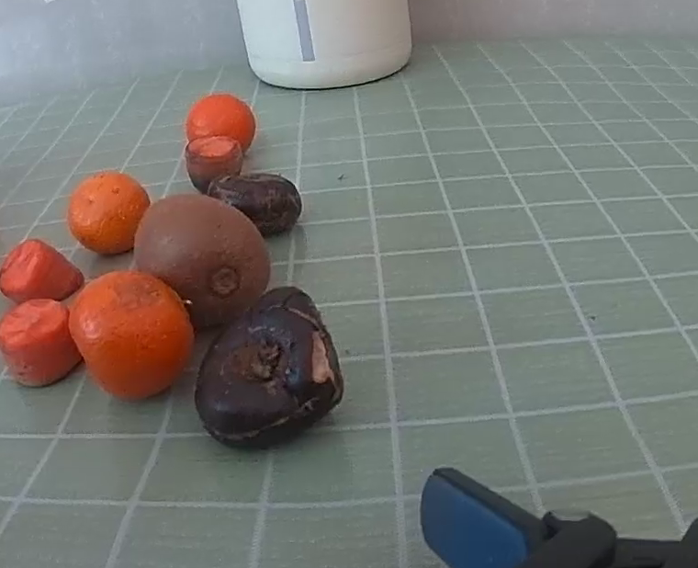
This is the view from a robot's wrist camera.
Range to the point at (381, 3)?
The depth is 18.1 in.

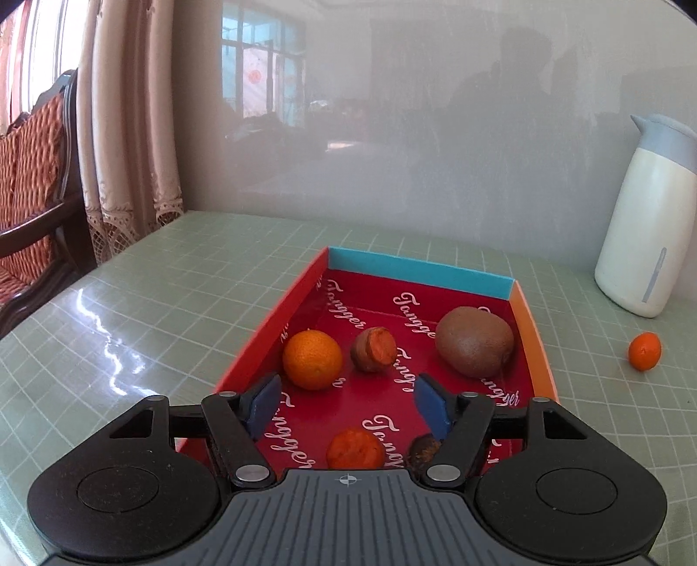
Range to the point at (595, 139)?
The depth is 12.6 in.

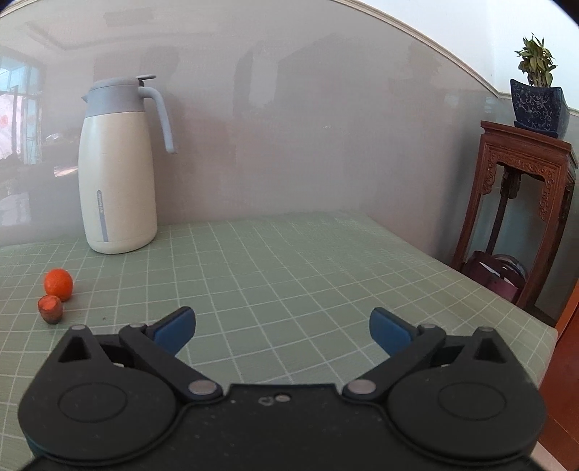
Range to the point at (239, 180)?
The depth is 20.1 in.

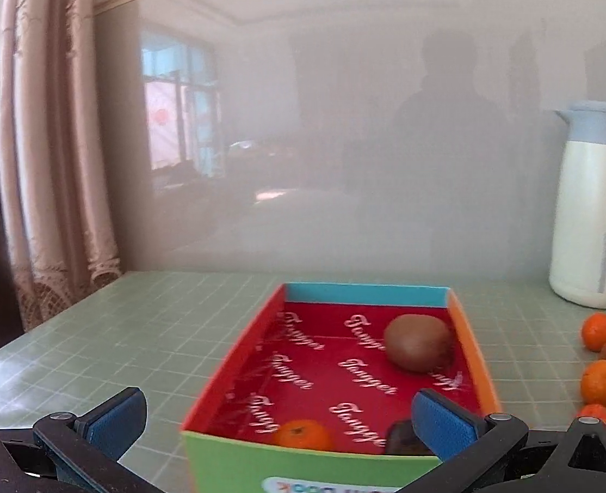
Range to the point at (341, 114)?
The depth is 23.0 in.

